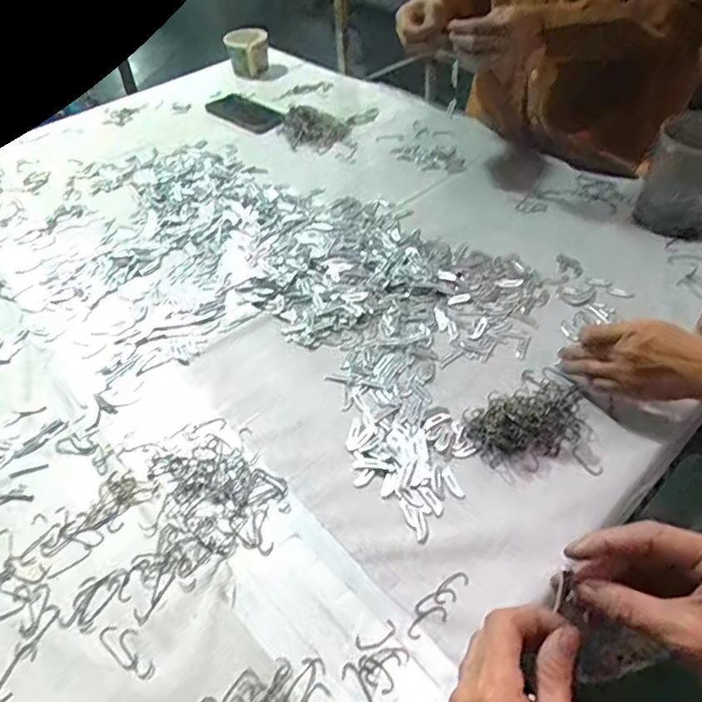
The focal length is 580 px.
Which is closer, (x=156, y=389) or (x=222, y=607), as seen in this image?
(x=222, y=607)

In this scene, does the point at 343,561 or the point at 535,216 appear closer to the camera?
the point at 343,561

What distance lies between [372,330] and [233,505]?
10.80 inches

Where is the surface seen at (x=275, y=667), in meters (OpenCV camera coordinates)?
(-0.059, 0.250, 0.456)

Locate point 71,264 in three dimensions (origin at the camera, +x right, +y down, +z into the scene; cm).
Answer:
(-41.1, -12.8, 84.9)

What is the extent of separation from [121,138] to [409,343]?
78.4cm

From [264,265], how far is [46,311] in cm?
29.8

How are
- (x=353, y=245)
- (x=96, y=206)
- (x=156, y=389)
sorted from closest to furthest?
(x=156, y=389) < (x=353, y=245) < (x=96, y=206)

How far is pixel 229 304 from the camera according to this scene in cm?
76.6

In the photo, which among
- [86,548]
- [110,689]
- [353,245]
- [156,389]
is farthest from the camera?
[353,245]

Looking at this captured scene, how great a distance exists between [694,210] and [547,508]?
1.866 feet

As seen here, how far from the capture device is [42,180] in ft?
3.380

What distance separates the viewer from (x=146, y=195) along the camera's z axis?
95.8 cm

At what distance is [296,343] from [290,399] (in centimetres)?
8.6

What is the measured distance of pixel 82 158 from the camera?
107.6 cm

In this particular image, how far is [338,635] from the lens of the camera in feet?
1.553

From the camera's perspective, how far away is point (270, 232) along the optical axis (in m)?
0.865

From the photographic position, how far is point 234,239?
85.5cm

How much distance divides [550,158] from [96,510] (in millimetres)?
875

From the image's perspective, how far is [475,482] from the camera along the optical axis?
22.16 inches

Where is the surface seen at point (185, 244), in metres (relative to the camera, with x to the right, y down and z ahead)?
(-0.246, -0.158, 0.863)

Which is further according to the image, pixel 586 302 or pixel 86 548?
pixel 586 302

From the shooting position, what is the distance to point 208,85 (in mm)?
1280
